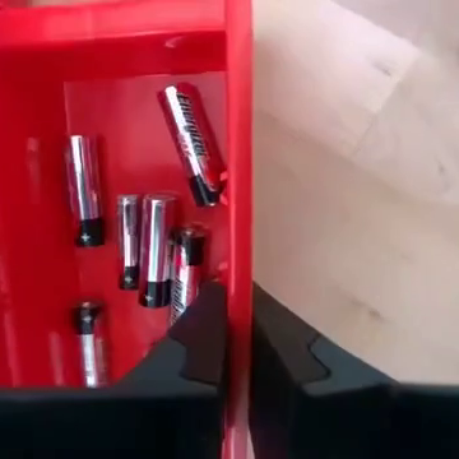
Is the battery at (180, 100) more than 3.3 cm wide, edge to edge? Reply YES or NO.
NO

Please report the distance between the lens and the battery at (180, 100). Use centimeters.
15.9 cm

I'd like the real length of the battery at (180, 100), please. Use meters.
0.048 m

